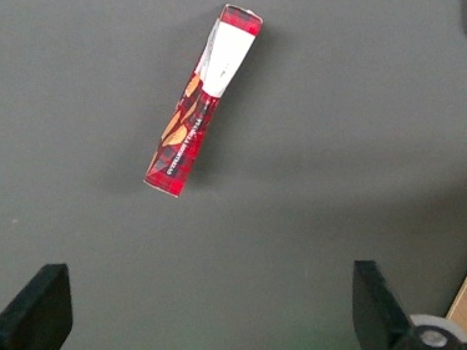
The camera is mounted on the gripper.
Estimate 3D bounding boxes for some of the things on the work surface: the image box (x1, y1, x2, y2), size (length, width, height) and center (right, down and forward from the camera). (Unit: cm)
red snack bar: [144, 5, 263, 197]; [20.2, 4.2, 11.6]; [-3.3, -8.9, 53.2] cm

